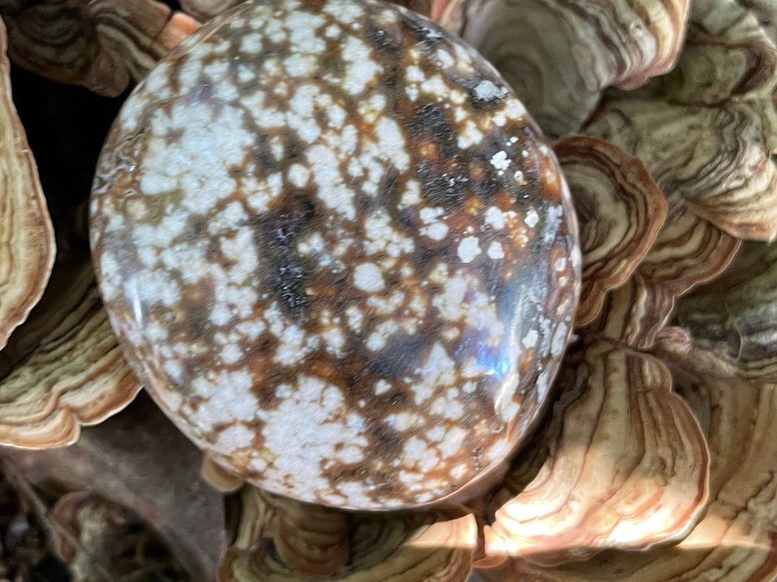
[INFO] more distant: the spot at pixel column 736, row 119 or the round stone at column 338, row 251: The spot at pixel column 736, row 119.
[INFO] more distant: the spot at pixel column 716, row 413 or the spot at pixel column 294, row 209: The spot at pixel column 716, row 413.
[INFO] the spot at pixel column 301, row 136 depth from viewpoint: 12.1cm.
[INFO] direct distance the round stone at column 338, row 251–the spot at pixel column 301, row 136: 1.4cm.
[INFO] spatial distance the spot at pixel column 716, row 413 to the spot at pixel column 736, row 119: 4.0cm.
